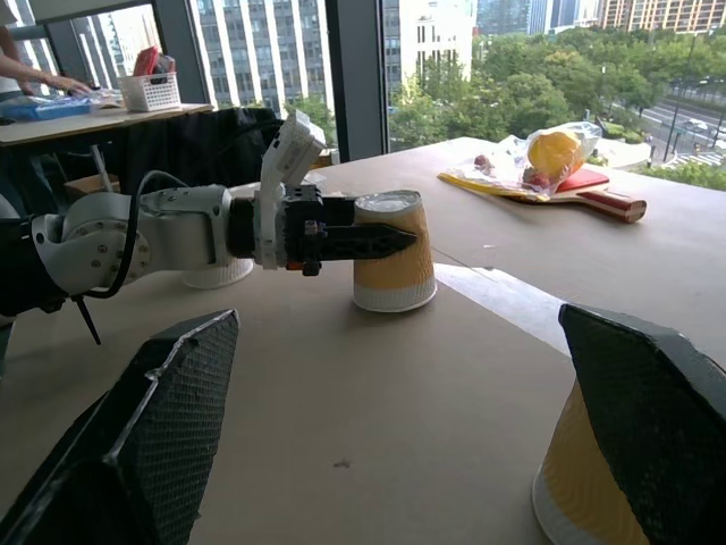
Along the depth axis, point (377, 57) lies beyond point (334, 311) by 96 cm.
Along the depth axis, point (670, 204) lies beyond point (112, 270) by 21 cm.
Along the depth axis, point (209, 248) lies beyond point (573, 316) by 25 cm.
